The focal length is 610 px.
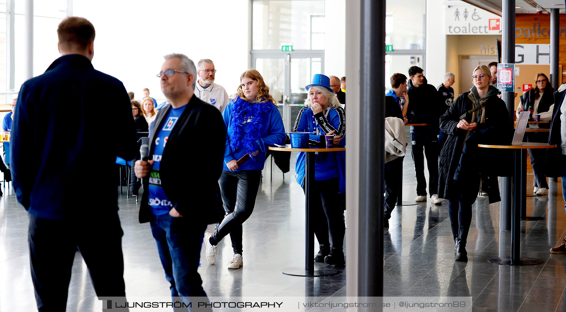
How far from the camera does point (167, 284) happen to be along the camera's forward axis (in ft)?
14.1

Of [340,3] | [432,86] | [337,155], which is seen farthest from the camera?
[340,3]

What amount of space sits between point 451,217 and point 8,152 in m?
6.87

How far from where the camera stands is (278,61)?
17.3m

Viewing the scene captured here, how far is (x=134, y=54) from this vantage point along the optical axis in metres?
14.2

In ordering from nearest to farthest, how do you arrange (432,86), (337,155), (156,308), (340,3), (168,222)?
(168,222), (156,308), (337,155), (432,86), (340,3)

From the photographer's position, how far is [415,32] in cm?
1593

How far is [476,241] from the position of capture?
574 cm

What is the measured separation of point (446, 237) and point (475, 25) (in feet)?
33.5

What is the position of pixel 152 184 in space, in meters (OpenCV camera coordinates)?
(-0.60, 0.13, 2.78)

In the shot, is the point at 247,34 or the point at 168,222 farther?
the point at 247,34

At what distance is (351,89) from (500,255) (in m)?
2.89

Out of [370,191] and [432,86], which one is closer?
[370,191]

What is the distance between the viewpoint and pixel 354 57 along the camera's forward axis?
2.98 metres

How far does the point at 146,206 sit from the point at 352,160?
1022 mm

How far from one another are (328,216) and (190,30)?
12.0 metres

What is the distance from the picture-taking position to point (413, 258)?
16.6 feet

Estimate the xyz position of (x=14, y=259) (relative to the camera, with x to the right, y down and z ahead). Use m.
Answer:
(-2.22, 0.86, 5.03)

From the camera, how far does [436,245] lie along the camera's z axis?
18.3ft

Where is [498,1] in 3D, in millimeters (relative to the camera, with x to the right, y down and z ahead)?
(3492, -2506, 9852)

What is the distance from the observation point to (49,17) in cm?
1341

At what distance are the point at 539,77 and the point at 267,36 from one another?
31.3 feet

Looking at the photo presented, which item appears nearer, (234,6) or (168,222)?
(168,222)
